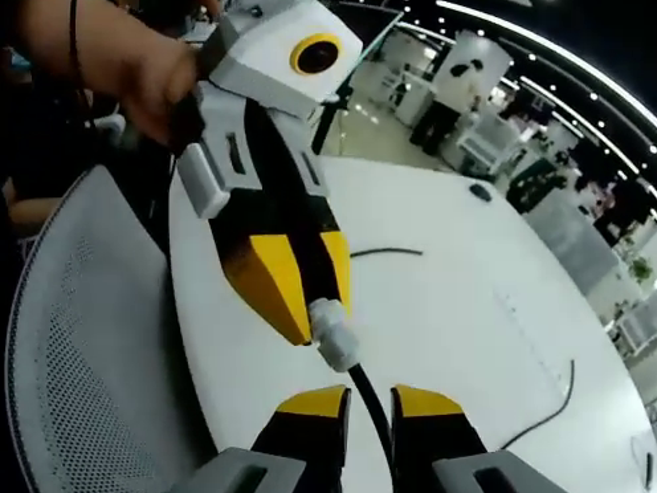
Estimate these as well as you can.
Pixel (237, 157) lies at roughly 12cm from the camera.
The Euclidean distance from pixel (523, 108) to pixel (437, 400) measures 367cm.
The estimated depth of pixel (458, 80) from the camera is 259cm.
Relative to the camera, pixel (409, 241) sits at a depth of 53cm.
